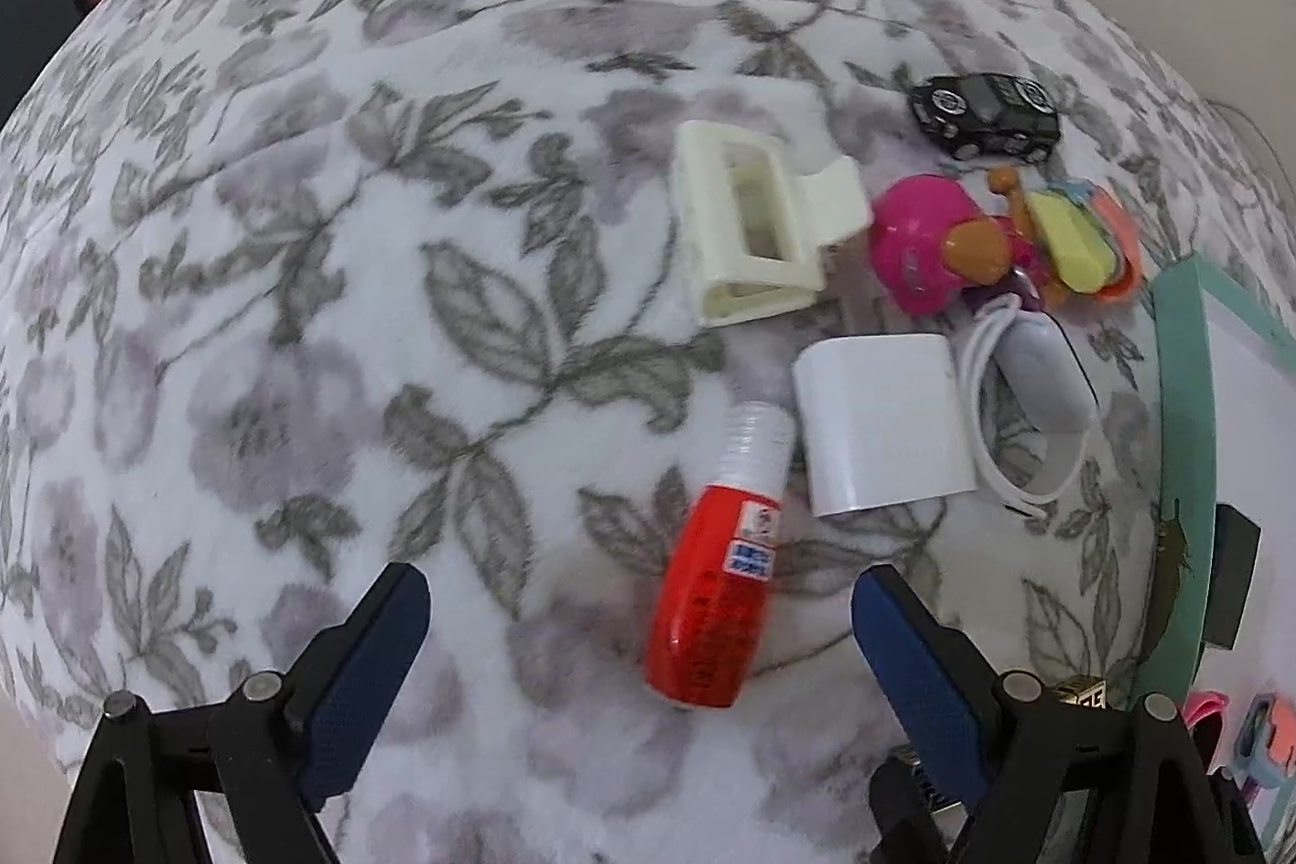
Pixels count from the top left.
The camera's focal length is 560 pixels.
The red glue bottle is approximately 0.9 inches in width.
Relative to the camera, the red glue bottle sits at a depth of 4.8 inches.
